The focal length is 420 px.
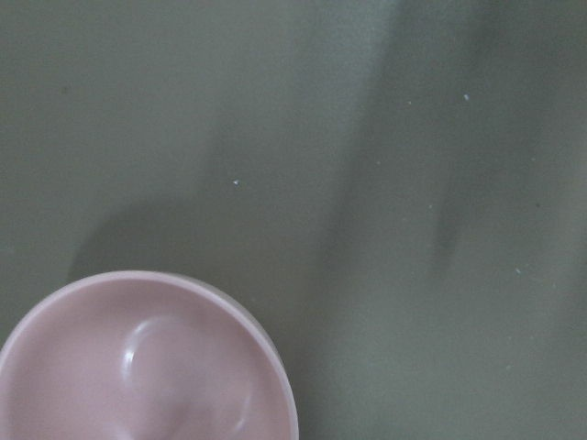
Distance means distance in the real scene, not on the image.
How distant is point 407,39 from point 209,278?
16.0cm

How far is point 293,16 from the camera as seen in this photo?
215 millimetres

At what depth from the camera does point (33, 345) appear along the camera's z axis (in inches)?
7.70

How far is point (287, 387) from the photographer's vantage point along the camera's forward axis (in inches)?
7.68

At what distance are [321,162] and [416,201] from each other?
53 millimetres

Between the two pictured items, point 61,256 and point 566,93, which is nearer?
point 566,93

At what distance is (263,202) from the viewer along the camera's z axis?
22.3cm

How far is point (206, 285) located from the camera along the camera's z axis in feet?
0.678

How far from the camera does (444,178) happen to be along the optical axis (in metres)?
0.215

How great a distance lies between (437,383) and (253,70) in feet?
0.623

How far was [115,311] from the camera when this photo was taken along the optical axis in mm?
211

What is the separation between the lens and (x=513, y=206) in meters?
0.213

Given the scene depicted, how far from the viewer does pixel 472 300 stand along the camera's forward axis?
0.218 m

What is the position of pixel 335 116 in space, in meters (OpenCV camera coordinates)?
(0.021, -0.052, 0.217)

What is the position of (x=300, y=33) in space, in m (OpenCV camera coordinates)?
(0.003, -0.094, 0.215)

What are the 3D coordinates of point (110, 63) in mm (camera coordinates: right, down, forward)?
(-97, -82, 224)

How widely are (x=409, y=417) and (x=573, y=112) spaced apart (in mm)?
177

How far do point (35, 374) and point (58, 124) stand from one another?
128 millimetres

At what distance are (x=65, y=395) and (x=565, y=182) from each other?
0.270 meters

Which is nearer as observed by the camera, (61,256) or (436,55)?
(436,55)
